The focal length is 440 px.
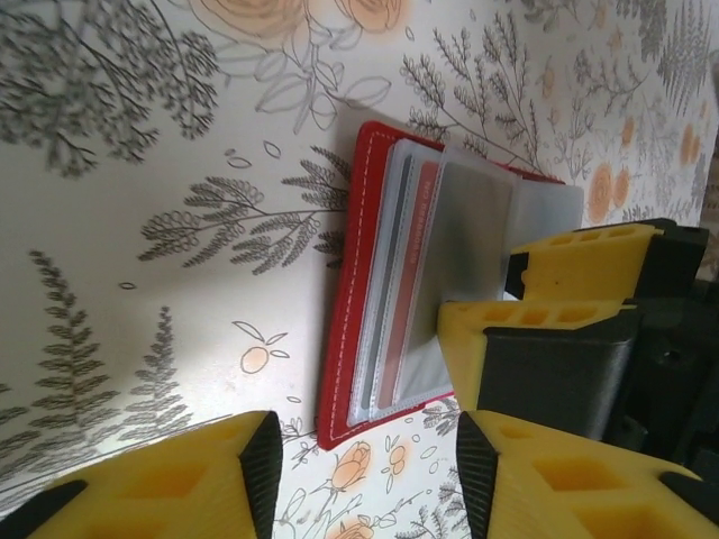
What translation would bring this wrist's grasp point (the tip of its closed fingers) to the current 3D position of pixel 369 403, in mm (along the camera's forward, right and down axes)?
(57, 0, 12)

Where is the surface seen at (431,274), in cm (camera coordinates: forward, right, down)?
(15.7, 2.5, 0.2)

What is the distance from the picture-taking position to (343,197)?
0.135m

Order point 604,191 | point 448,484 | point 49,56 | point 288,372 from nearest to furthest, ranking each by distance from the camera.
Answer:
point 49,56 → point 288,372 → point 448,484 → point 604,191

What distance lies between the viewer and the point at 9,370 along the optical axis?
8.5 cm

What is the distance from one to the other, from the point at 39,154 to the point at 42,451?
6.1 centimetres

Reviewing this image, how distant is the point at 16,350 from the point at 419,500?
0.171 metres

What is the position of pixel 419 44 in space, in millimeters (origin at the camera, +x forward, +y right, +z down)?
(147, 19, -76)

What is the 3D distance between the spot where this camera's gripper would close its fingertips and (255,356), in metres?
0.045

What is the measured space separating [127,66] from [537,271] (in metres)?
0.164

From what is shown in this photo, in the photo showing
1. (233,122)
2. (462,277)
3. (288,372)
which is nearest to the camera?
(233,122)

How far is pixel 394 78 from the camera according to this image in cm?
14.2

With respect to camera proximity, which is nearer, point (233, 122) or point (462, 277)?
point (233, 122)

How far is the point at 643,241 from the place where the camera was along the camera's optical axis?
0.531ft

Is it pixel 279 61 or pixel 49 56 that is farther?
pixel 279 61

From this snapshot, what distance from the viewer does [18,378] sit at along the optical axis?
8.6 cm

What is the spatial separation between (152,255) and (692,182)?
0.553 metres

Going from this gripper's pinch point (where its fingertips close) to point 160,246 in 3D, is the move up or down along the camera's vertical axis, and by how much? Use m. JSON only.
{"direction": "up", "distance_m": 0.040}

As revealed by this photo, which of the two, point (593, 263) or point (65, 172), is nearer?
point (65, 172)

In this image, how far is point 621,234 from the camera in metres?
0.176

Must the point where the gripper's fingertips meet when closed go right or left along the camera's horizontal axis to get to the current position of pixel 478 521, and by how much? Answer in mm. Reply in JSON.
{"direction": "right", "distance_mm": 21}

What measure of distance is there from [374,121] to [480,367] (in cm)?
8.0

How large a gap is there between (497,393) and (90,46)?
0.131 m

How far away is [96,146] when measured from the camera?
88mm

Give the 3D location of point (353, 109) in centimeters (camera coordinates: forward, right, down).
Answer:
(13.2, -0.3, -4.9)

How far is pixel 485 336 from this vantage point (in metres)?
0.127

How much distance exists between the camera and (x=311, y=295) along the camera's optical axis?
134 mm
